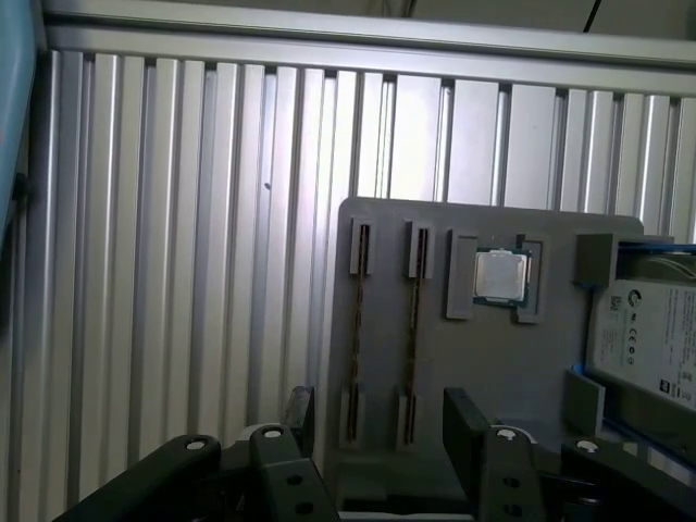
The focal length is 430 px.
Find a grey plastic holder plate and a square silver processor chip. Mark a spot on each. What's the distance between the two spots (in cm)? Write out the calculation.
Grey plastic holder plate: pixel (508, 356), depth ≈ 28.7 cm
Square silver processor chip: pixel (501, 269), depth ≈ 27.6 cm
Gap in the image plane ≈ 5.9 cm
Depth gap = 28.7 − 27.6 = 1.1 cm
Straight-line distance = √(gap in the image plane² + depth gap²) = √(5.9² + 1.1²) = 6.0 cm
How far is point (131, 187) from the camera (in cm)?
28.3
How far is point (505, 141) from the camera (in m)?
0.29
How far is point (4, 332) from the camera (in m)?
0.28
